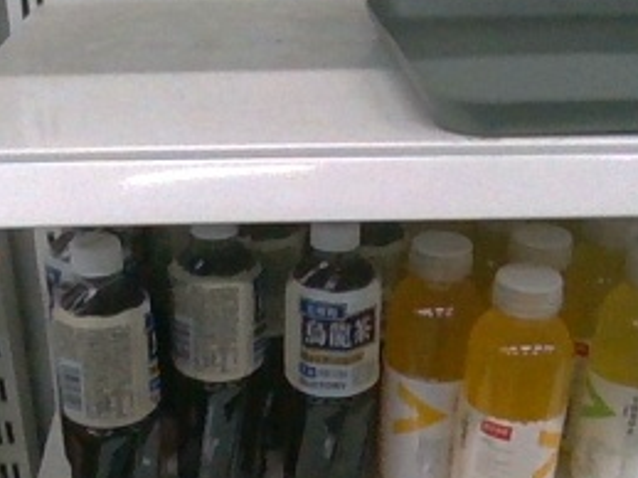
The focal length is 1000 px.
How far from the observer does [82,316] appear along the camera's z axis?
57.6 centimetres

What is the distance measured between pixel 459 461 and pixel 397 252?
0.145m

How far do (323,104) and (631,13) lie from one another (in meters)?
0.289

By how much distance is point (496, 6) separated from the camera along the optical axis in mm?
698

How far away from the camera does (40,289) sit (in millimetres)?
870

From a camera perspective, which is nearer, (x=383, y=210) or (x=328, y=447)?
(x=383, y=210)

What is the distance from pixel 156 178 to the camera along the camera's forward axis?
45.0 centimetres

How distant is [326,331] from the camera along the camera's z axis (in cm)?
61.6

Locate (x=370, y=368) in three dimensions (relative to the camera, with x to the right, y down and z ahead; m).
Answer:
(0.032, 0.085, 0.641)

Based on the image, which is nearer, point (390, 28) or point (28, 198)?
point (28, 198)

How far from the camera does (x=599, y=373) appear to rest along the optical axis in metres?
0.660

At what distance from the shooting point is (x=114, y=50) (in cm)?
62.9

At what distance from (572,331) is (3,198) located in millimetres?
391

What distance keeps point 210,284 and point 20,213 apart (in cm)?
19.2

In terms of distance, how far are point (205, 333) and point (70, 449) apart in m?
0.115

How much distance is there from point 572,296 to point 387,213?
0.250 m

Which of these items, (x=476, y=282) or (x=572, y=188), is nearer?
(x=572, y=188)

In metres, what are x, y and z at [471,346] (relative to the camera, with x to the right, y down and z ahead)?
(0.093, 0.067, 0.617)

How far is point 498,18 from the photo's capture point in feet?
2.279

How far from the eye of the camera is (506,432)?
61.1 cm

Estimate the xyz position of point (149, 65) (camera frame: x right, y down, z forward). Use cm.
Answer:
(-10.2, -10.2, 59.7)
